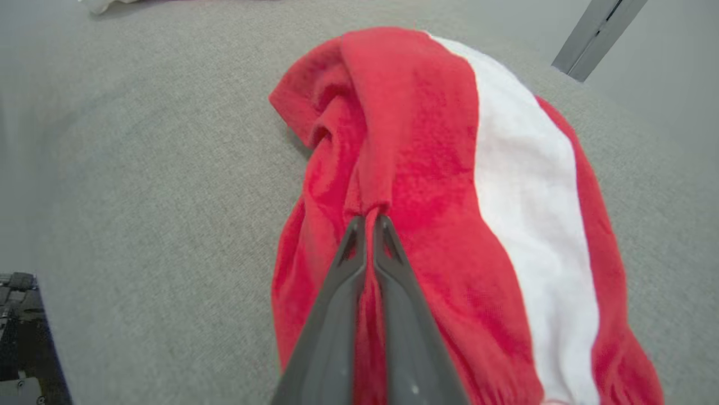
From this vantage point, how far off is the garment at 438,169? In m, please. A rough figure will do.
Maybe 0.13m.

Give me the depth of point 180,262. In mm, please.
Looks like 150mm.

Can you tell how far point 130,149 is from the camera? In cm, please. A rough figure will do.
Roughly 19cm.

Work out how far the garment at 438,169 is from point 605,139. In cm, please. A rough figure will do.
19cm

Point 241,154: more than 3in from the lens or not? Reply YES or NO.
YES

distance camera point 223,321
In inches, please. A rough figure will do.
The camera is 5in from point 223,321.

